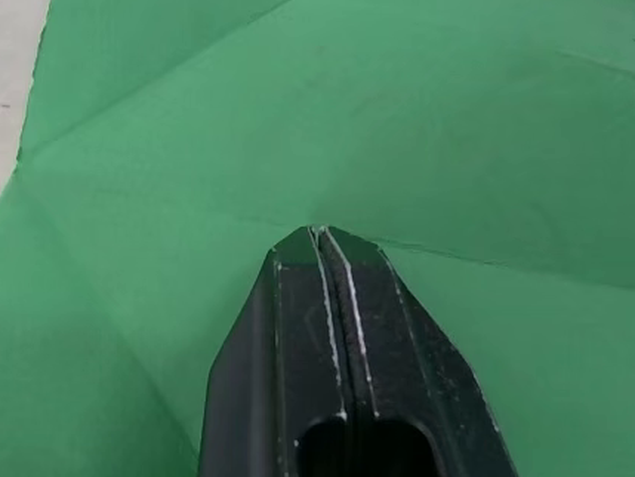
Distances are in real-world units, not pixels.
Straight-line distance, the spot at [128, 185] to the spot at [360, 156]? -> approx. 1.7in
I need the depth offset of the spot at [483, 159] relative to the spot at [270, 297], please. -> approx. 1.9in
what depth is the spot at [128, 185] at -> approx. 4.0in
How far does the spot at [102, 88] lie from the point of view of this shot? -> approx. 4.3in
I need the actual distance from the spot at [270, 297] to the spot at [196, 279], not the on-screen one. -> approx. 1.1in
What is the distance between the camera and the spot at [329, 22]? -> approx. 5.0in
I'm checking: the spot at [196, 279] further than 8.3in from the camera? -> no
